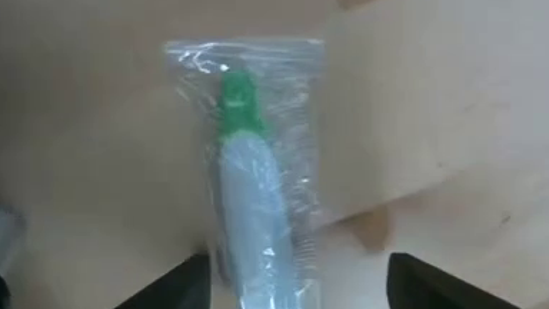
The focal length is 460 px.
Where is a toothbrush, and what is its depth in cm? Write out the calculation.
Position in the image: (256, 225)
Endpoints: (231, 262), (292, 252)
Size in the image = √((292 - 231)² + (262 - 252)²) = 62 px
Real size ≈ 1.4 cm
Depth = focal length · real size / size in the image = 460 · 1.4 / 62 = 10.4 cm
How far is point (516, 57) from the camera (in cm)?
9.0
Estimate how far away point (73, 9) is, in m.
0.08
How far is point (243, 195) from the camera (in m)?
0.09
